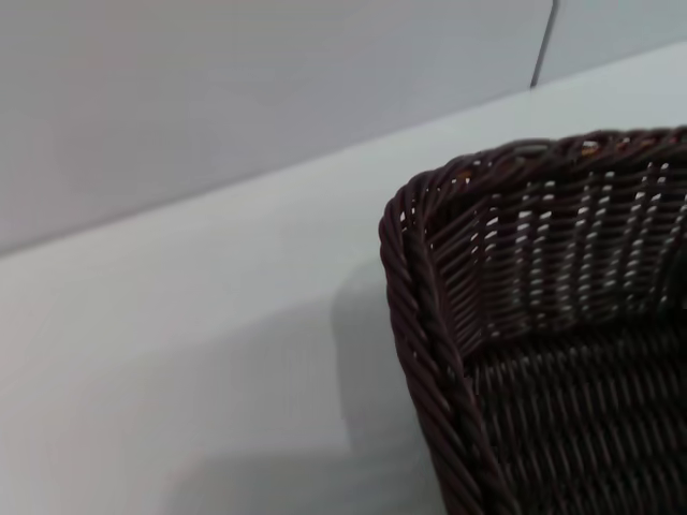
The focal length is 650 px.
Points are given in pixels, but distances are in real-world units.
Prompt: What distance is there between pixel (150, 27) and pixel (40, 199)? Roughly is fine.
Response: 6 inches.

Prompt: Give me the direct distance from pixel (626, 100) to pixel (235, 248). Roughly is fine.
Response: 13 inches.

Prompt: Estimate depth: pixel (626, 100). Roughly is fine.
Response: 21 inches.

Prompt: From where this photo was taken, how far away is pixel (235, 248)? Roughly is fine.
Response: 18 inches.

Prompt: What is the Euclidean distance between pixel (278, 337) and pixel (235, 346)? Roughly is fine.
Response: 1 inch.

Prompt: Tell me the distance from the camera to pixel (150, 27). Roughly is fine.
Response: 15 inches.

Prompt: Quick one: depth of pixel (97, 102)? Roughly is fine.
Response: 16 inches.

